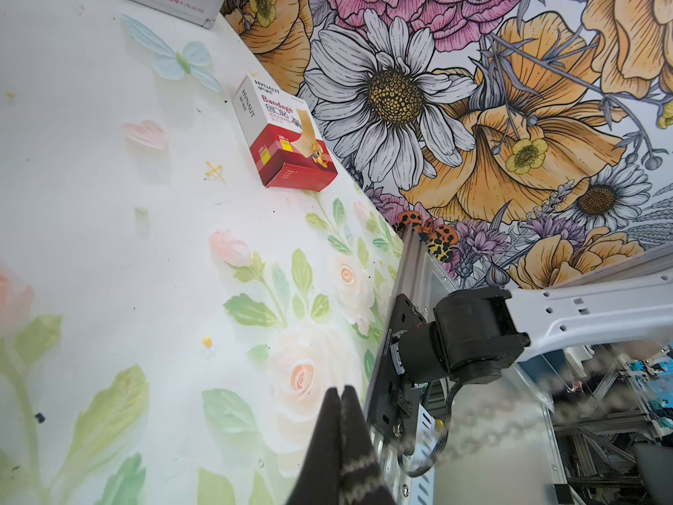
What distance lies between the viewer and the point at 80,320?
18.8cm

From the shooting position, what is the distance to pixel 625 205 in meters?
0.479

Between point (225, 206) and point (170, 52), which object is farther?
point (170, 52)

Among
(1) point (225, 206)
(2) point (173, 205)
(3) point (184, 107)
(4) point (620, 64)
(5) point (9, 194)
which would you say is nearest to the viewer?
(5) point (9, 194)

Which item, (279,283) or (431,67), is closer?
(279,283)

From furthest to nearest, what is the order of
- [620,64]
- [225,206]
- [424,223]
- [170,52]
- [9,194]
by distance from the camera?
[424,223], [620,64], [170,52], [225,206], [9,194]

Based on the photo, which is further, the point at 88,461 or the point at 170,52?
the point at 170,52

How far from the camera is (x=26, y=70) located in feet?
0.754

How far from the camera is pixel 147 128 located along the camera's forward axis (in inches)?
11.12

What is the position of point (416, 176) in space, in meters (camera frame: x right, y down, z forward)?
(0.164, -0.148, 0.575)

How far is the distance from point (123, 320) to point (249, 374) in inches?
3.99

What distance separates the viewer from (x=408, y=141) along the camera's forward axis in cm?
54.5

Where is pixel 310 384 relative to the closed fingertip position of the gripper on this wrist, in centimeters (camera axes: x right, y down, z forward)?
(-2.8, 7.3, 18.5)

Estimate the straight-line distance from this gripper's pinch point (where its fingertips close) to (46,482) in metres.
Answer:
0.173

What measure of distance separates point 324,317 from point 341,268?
3.24 inches

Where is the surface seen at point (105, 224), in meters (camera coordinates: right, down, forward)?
(-0.176, -0.020, 0.221)

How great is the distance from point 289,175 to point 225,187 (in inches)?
3.14

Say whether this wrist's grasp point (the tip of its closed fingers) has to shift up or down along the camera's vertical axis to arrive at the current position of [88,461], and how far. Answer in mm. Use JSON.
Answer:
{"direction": "down", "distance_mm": 62}

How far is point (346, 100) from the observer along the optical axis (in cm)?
54.7

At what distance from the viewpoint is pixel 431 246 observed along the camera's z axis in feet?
2.113

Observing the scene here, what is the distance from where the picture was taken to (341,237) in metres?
0.428

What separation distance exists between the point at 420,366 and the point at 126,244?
1.056ft

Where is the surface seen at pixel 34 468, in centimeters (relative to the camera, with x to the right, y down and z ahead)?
(-15.4, 10.3, 15.2)

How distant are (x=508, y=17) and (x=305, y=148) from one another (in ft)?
1.187

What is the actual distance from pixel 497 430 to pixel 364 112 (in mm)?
601

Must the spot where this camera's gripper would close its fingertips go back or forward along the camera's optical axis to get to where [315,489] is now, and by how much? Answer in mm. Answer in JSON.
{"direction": "back", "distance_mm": 37}

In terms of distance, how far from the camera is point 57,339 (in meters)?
0.177
